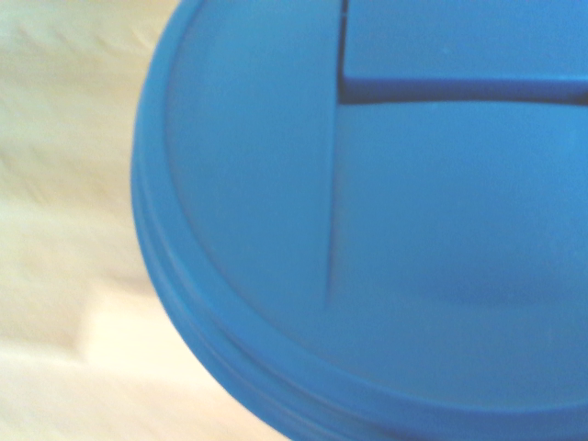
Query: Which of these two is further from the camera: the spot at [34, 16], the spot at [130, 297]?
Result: The spot at [34, 16]
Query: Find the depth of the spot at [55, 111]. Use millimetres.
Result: 483 mm
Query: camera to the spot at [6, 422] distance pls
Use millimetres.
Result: 365 mm
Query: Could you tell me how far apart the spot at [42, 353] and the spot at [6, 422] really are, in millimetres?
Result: 47 mm
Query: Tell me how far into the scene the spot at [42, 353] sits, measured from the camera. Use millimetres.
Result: 384 mm
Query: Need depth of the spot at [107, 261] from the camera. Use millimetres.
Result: 416 mm
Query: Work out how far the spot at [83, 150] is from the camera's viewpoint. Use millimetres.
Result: 464 mm
